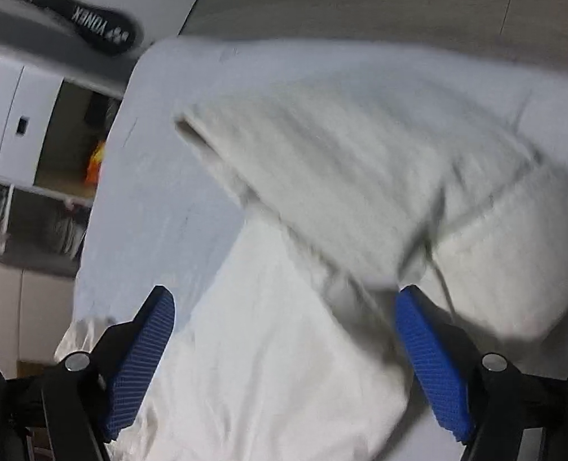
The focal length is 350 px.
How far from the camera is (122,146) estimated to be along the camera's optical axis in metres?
0.719

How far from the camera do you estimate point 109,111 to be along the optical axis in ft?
5.084

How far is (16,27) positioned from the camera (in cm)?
118.3

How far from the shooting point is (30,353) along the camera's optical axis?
1402 mm

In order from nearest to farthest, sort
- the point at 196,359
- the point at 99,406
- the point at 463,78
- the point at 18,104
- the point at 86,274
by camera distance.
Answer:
the point at 99,406 → the point at 463,78 → the point at 196,359 → the point at 86,274 → the point at 18,104

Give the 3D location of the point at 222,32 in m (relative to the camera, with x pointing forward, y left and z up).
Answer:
(1.317, 0.266, 0.843)

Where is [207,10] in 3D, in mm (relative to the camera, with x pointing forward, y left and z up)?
(1537, 402, 1141)

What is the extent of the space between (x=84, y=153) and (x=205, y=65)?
1.549 metres

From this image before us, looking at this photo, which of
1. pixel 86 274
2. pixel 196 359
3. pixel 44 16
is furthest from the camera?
pixel 44 16

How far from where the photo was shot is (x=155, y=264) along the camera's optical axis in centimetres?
47.9

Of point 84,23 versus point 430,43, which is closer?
point 430,43

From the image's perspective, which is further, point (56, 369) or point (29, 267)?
point (29, 267)

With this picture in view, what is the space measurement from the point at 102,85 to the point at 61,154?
670 mm

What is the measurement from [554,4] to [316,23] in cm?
64.2

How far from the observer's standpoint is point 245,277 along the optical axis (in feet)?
0.850

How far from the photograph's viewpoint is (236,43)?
1.400 ft

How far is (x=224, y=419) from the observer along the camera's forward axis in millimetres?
258

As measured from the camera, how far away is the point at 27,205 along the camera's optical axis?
1435 mm

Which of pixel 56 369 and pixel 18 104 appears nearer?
pixel 56 369

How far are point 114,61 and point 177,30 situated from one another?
1.345 feet

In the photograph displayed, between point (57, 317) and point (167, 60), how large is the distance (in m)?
1.438

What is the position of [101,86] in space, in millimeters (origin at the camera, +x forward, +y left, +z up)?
(1164, 726, 557)

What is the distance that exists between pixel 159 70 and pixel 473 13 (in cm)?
63.4
